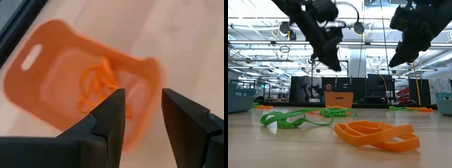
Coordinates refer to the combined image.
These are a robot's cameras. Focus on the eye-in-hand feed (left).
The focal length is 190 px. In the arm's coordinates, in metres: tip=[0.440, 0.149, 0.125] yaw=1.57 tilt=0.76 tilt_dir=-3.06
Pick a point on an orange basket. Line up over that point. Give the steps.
Orange basket: at (76, 87)
Going straight down, the gripper lands at: (143, 124)
Error right in the picture ≈ -0.084 m
Error up in the picture ≈ 0.047 m
Picture right, in the arm's axes = (cos(yaw), sin(yaw)) = (cos(1.57), sin(1.57)) = (0.001, 1.000)
Picture up, in the arm's axes = (-sin(yaw), cos(yaw)) = (-1.000, 0.001)
Move = error right × picture right + error up × picture up = -0.084 × (0.001, 1.000) + 0.047 × (-1.000, 0.001) = (-0.047, -0.084) m
New position = tip + move = (0.440, 0.149) + (-0.047, -0.084) = (0.393, 0.065) m
Length of the move = √((-0.047)² + (-0.084)²) = 0.096 m
Lined up before the move (within 0.02 m)? 0.096 ≥ 0.02, so no
